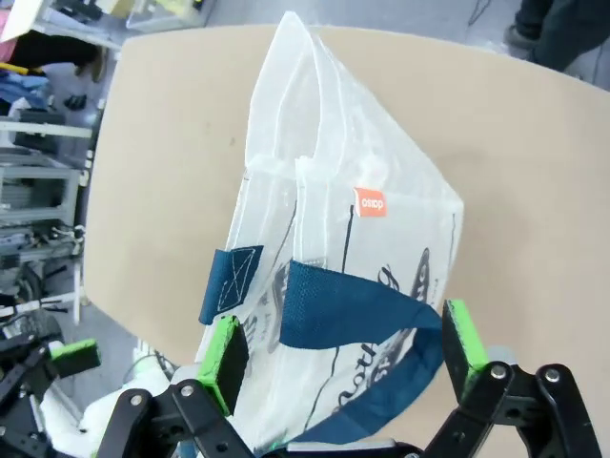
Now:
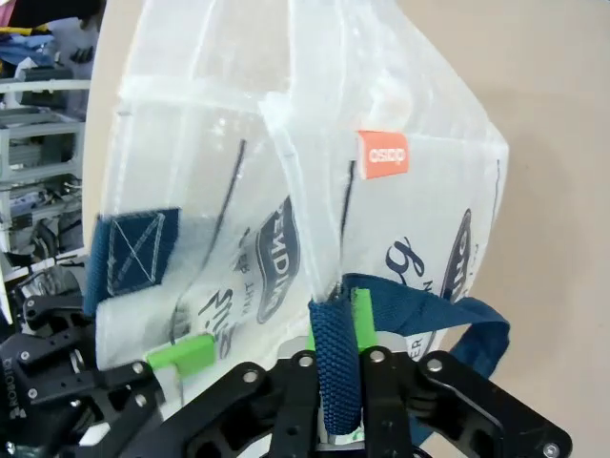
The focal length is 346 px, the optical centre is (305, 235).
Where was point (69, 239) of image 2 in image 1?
[52, 285]
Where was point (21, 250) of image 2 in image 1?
[5, 290]
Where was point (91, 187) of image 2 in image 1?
[95, 232]
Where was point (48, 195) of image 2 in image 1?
[34, 238]
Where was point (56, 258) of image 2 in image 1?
[41, 301]
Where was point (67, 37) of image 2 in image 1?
[61, 82]
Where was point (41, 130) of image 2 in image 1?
[34, 172]
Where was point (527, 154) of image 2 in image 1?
[481, 205]
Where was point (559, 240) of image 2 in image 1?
[512, 275]
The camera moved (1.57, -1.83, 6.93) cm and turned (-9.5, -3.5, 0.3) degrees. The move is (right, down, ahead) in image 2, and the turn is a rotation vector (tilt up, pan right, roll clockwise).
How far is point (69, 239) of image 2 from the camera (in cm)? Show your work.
Same point in image 1: (52, 285)
Lens distortion: too large to triangulate
Depth by eye ~ 235.4 cm
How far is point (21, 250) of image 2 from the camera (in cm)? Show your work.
Same point in image 1: (5, 290)
Lens distortion: too large to triangulate
Depth by eye ~ 229.0 cm
